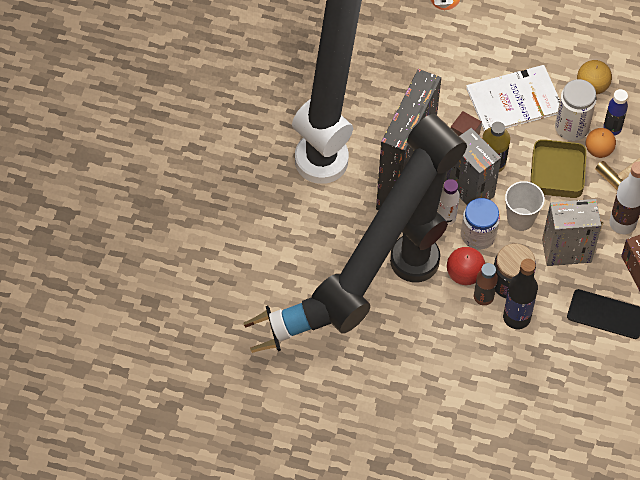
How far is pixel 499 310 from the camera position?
175.45 inches

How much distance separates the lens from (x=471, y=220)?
14.594ft

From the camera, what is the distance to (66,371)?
4371mm

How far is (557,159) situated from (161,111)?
0.891 meters

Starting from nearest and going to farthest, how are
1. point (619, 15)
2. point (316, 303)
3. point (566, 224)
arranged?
point (316, 303), point (566, 224), point (619, 15)

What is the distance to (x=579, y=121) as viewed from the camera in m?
4.591

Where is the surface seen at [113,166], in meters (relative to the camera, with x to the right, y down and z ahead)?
(-0.456, -0.162, 4.617)

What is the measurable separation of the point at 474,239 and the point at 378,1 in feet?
2.253

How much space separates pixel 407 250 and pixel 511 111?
0.478 meters

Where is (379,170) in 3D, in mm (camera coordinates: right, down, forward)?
(126, -147, 4427)

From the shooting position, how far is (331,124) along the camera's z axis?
4447 mm

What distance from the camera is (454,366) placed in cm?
439.0

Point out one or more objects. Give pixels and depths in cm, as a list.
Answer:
- cup (523, 204): 456.6 cm

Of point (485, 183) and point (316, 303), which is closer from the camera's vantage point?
point (316, 303)

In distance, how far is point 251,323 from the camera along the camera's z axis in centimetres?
415.5

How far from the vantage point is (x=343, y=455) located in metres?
4.287

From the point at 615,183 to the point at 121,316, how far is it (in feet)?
3.671

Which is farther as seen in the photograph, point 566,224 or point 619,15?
point 619,15
